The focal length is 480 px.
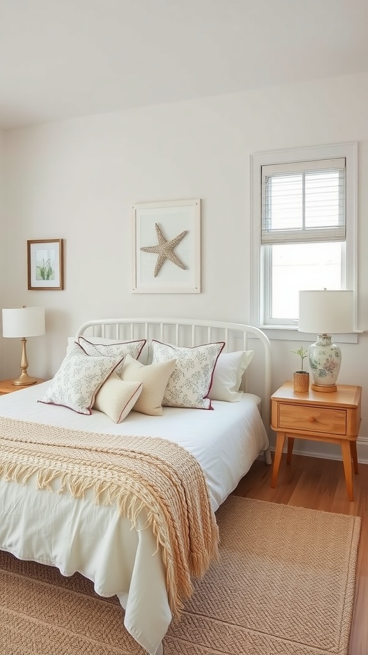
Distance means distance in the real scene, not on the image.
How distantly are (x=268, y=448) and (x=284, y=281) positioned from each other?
121 cm

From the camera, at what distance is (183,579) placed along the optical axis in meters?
1.71

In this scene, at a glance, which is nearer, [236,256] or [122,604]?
[122,604]

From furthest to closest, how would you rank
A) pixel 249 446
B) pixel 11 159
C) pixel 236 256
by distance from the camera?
pixel 11 159 → pixel 236 256 → pixel 249 446

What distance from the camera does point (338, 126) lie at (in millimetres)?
3238

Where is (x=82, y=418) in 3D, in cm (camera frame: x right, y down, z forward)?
(-57, 51, 268)

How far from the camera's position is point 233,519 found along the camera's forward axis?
8.43ft

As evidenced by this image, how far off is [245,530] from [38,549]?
110cm

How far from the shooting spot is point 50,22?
2588mm

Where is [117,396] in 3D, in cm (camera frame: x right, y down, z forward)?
(-37, 39, 269)

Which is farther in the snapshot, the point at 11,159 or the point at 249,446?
the point at 11,159

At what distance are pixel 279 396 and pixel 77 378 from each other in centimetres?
123

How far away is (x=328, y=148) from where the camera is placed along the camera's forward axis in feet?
10.7

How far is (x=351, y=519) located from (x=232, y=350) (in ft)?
4.75

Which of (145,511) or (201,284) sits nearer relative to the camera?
(145,511)

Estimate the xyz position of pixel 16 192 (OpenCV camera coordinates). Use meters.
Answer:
(-1.53, -1.24, 4.39)

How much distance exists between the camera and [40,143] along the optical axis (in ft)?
13.9

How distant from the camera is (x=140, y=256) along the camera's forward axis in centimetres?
388

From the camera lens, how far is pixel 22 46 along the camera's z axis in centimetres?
286

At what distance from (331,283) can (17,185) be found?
292cm

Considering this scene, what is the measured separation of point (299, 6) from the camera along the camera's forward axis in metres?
2.44

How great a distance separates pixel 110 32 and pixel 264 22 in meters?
0.85

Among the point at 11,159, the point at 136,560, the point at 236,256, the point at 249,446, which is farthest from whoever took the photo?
the point at 11,159
